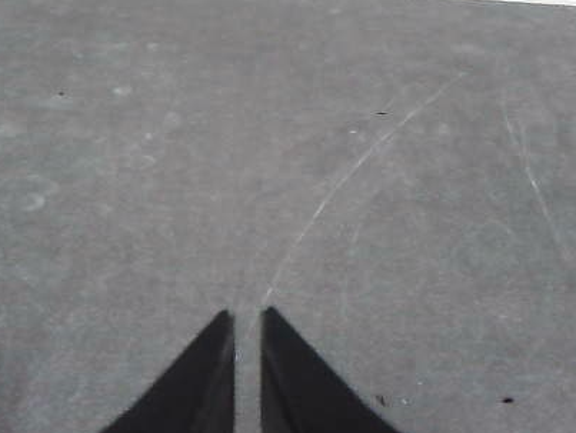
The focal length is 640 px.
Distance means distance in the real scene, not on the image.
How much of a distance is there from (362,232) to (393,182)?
0.059m

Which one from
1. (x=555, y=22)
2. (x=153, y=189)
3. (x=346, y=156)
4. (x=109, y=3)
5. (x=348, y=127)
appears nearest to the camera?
(x=153, y=189)

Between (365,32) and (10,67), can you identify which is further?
(365,32)

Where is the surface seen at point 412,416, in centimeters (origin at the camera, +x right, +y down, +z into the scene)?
(4.9, 7.9, 26.5)

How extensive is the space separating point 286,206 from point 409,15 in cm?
37.3

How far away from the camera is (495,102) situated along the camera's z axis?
20.11 inches

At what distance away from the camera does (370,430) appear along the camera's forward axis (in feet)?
0.270

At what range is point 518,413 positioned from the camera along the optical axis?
0.274 meters

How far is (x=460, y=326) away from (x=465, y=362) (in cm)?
2.2

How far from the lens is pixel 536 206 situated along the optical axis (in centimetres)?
40.0

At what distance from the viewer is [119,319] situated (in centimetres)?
28.0

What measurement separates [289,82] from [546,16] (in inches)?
14.35

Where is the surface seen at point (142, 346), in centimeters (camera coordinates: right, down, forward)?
(-6.1, 5.4, 27.0)

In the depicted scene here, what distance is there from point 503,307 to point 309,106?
8.16 inches

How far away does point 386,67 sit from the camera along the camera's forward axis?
0.539 meters

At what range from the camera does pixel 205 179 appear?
373mm

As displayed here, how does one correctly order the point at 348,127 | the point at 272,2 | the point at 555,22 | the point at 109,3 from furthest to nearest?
1. the point at 555,22
2. the point at 272,2
3. the point at 109,3
4. the point at 348,127

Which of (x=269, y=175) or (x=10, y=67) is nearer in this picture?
(x=269, y=175)

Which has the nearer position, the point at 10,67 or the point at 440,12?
the point at 10,67

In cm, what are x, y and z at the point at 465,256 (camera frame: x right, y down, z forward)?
(9.3, 2.1, 35.1)

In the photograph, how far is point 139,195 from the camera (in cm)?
35.1

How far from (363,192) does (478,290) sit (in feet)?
0.294

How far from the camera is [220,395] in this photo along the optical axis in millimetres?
99
